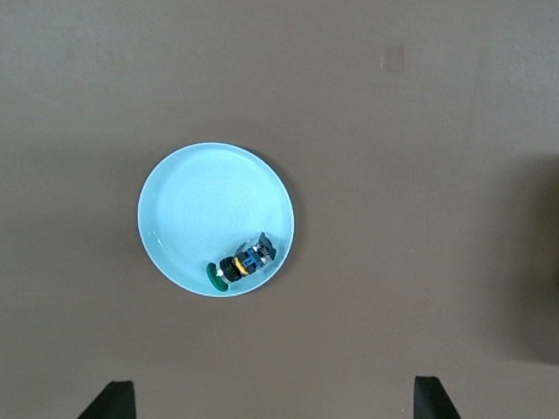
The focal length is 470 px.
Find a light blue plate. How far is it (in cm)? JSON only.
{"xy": [212, 194], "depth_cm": 55.9}
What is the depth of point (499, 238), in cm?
54.9
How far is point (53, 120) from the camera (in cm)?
55.4
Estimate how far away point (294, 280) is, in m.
0.577
